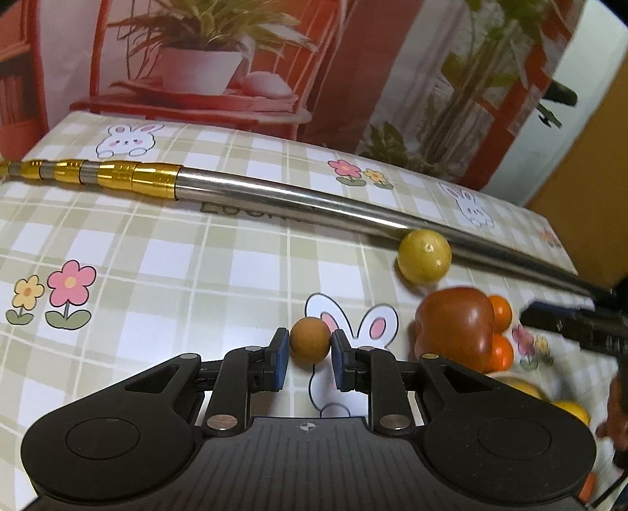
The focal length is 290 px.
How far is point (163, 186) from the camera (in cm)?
21.2
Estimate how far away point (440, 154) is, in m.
0.591
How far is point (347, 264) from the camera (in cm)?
24.0
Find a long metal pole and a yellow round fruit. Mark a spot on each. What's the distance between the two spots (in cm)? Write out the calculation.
Long metal pole: at (171, 181), depth ≈ 21.1 cm
Yellow round fruit: at (424, 258), depth ≈ 22.4 cm
Offset in the image plane ≈ 21.3 cm
Depth offset = 22.4 − 21.1 = 1.3 cm
Distance = √(offset in the image plane² + depth offset²) = √(21.3² + 1.3²) = 21.3 cm
